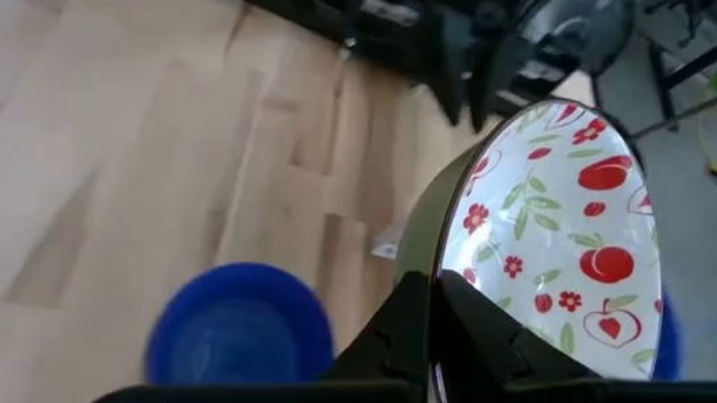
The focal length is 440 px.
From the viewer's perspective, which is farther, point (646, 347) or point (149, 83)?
point (149, 83)

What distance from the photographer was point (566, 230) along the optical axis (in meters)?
0.174

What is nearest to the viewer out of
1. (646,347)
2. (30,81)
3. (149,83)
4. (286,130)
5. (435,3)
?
(646,347)

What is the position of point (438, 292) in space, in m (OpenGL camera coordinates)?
(0.017, -0.019, -0.091)

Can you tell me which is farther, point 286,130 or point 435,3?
point 286,130

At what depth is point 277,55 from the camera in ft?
1.623

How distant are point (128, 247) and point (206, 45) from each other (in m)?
0.221

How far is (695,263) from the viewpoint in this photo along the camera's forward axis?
7.589 ft

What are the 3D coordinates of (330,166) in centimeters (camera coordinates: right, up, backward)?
(-2.8, 3.6, -46.7)

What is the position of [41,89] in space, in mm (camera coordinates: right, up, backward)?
(-255, 90, -375)

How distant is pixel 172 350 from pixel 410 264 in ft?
0.817

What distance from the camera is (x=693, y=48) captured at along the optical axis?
324.3cm

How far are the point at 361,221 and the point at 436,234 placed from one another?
0.346 m

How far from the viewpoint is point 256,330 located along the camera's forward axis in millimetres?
340

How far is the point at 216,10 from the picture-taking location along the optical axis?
48.2 centimetres

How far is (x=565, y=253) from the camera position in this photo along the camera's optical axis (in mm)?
175

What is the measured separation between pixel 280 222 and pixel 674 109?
342.0cm

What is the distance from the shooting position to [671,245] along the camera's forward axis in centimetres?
227.6

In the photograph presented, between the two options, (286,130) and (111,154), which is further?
(286,130)

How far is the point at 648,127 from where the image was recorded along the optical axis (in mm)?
2682

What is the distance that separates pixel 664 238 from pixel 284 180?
2.542m

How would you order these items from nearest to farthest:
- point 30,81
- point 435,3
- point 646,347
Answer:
1. point 646,347
2. point 435,3
3. point 30,81

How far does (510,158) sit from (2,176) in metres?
0.363
